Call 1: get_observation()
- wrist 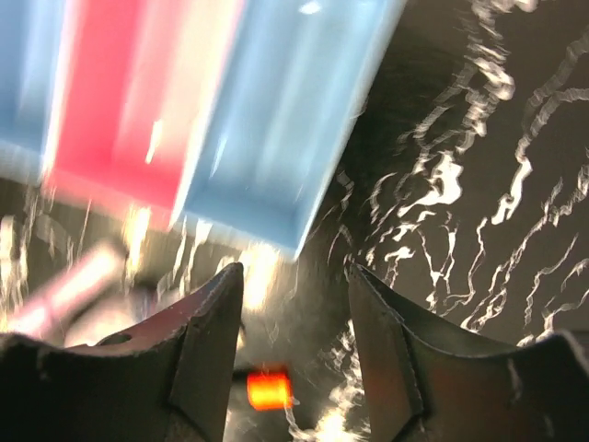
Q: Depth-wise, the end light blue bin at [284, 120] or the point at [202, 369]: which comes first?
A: the point at [202, 369]
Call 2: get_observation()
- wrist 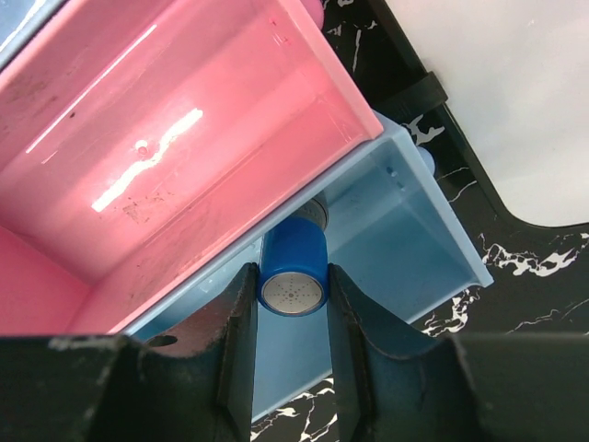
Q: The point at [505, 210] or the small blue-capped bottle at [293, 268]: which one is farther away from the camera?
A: the point at [505, 210]
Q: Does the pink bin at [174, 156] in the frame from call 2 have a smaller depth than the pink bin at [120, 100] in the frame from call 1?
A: yes
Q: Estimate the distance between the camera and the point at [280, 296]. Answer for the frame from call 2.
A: approximately 125 millimeters
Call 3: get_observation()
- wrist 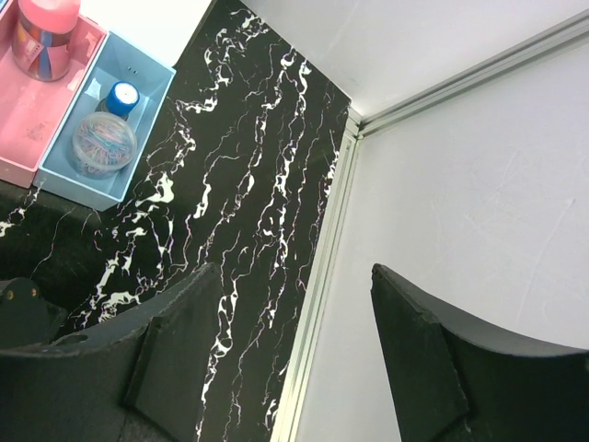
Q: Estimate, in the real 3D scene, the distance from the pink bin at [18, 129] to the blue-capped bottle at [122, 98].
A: approximately 109 millimeters
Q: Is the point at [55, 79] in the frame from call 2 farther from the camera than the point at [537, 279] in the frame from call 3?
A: no
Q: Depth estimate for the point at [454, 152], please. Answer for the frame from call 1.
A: approximately 266 millimeters
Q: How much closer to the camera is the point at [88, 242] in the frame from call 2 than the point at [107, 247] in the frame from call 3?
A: 220 millimeters
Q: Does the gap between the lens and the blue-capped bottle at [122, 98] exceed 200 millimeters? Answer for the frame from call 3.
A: yes
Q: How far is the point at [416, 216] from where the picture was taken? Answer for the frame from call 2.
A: approximately 181 millimeters
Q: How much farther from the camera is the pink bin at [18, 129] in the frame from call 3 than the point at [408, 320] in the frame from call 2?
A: 222 millimeters
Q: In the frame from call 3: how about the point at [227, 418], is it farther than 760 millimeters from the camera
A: no
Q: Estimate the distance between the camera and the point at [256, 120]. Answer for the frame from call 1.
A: approximately 257 millimeters
